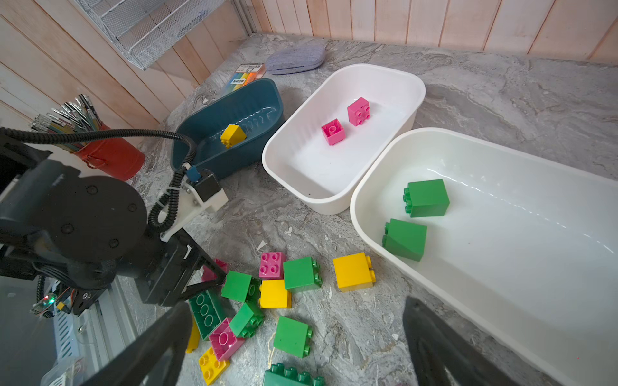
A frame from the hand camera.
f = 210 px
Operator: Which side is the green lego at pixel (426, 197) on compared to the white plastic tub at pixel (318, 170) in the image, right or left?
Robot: Right
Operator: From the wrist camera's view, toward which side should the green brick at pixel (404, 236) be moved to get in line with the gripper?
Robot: Left
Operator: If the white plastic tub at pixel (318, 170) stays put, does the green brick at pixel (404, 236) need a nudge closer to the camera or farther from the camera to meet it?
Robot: Farther
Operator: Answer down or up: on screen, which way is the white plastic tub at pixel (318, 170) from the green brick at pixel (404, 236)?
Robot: Up
